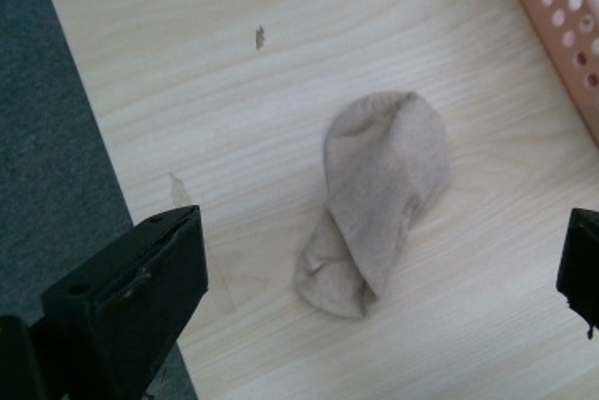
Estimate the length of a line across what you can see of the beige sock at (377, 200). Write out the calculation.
Real size ≈ 14.0 cm
Edge pixels: (352, 315), (401, 93)
Size in pixels = √((401 - 352)² + (315 - 93)²) = 227 px
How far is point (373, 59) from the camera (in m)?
0.237
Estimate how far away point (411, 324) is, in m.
0.215
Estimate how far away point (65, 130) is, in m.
0.813
